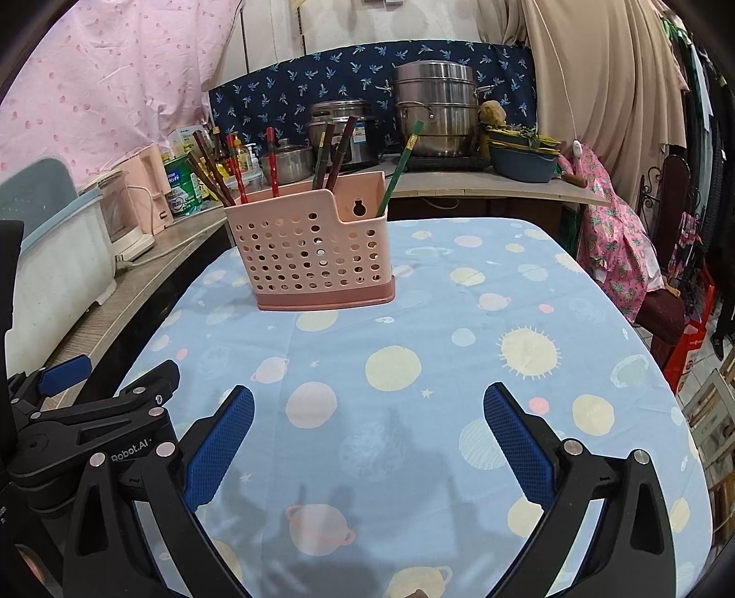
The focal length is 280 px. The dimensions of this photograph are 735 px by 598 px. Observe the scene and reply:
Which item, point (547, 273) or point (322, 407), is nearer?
point (322, 407)

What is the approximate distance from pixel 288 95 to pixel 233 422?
4.246ft

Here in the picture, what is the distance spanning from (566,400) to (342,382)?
207 millimetres

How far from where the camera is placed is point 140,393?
0.09 m

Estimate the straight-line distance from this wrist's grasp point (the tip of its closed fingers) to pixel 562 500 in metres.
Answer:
0.10

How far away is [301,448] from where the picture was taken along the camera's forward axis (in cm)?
20.5

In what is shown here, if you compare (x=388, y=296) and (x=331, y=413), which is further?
(x=388, y=296)

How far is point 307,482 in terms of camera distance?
18.1cm

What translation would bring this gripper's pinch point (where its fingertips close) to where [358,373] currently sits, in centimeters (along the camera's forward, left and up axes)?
(13.4, 1.2, -2.4)

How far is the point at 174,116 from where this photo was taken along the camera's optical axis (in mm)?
740

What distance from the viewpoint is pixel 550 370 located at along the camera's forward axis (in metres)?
0.23

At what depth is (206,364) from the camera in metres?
0.29

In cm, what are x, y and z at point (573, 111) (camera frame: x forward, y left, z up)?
(72.0, -84.1, 81.3)

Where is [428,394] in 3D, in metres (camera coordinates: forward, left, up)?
(0.234, -0.051, -0.073)

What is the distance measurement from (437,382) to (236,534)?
213 mm

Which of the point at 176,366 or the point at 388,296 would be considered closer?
the point at 176,366

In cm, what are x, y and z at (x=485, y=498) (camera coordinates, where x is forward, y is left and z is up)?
(15.3, -8.0, -13.1)

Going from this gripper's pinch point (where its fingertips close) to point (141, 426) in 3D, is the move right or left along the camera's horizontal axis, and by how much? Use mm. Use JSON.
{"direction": "left", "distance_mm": 88}

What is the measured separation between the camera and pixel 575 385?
20.7 centimetres

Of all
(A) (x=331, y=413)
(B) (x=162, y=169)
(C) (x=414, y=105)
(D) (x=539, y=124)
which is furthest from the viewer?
(D) (x=539, y=124)

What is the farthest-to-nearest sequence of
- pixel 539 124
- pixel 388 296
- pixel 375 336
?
1. pixel 539 124
2. pixel 388 296
3. pixel 375 336

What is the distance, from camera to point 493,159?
0.74 m

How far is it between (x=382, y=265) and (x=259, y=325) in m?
0.17

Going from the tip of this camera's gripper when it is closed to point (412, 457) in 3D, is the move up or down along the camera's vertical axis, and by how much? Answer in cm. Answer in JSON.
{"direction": "down", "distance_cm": 7.4}

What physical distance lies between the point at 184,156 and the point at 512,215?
3.371 feet

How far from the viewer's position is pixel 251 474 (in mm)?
188

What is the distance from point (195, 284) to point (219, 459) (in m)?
0.48
